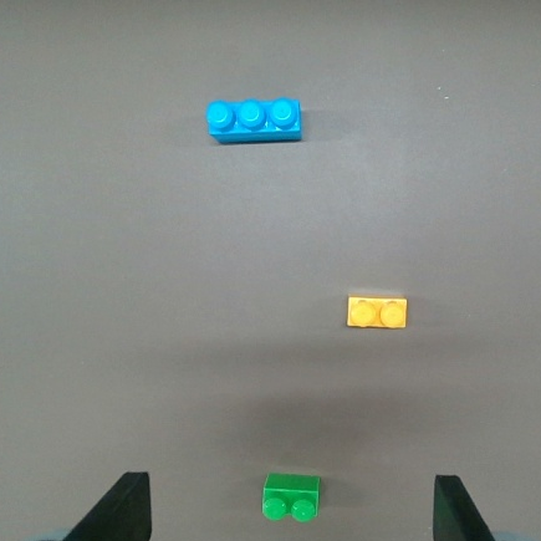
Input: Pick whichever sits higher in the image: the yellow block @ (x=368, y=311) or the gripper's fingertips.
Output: the yellow block @ (x=368, y=311)
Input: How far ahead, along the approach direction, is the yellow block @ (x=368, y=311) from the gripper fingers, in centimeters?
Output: about 35.2 centimeters
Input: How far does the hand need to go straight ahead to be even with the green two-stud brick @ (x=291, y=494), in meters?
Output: about 0.367 meters
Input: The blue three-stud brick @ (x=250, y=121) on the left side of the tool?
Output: yes
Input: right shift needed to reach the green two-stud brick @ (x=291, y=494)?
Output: no
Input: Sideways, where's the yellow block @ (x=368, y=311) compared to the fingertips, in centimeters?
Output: right 5.6 centimeters
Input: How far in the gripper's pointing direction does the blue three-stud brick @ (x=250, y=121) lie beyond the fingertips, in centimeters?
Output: about 34.0 centimeters
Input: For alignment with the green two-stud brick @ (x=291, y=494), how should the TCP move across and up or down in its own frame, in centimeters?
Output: left 2.8 centimeters, then down 18.7 centimeters
